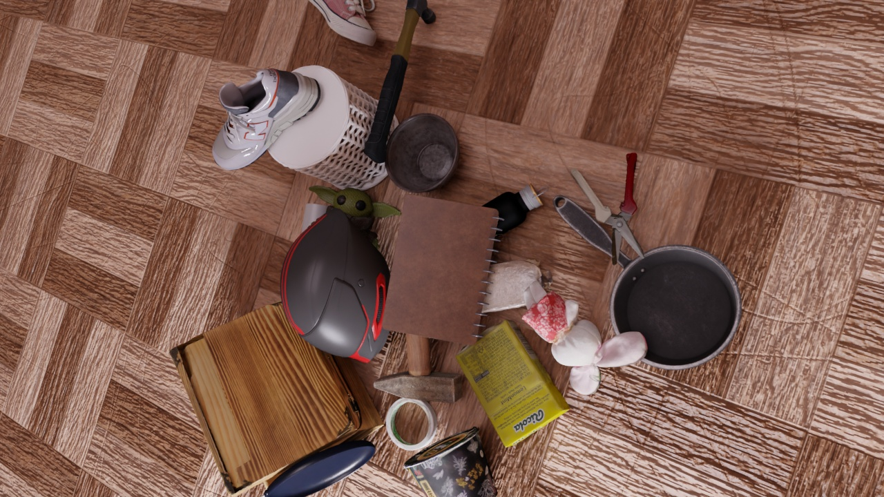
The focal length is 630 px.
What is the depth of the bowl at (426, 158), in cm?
115.4
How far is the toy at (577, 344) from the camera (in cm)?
97.9
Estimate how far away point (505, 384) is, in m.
1.030
